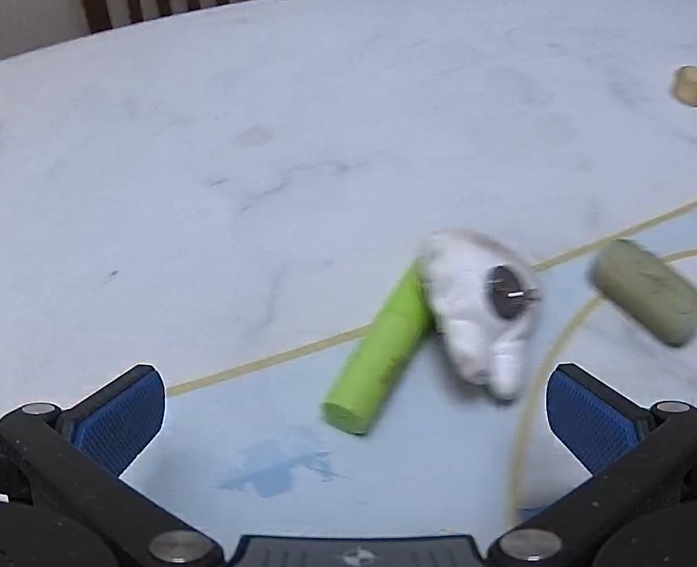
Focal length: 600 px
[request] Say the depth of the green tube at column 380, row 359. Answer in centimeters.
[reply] Roughly 19.3 centimeters from the viewpoint.
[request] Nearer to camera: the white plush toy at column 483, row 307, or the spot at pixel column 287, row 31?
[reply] The white plush toy at column 483, row 307 is nearer the lens.
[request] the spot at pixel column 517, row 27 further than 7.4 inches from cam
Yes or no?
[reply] Yes.
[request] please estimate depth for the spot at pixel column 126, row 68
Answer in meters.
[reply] The spot at pixel column 126, row 68 sits about 0.351 meters away.
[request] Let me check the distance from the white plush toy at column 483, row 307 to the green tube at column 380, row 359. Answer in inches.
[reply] That's roughly 1.5 inches.
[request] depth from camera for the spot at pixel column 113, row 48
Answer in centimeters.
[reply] Depth: 36.9 centimeters.
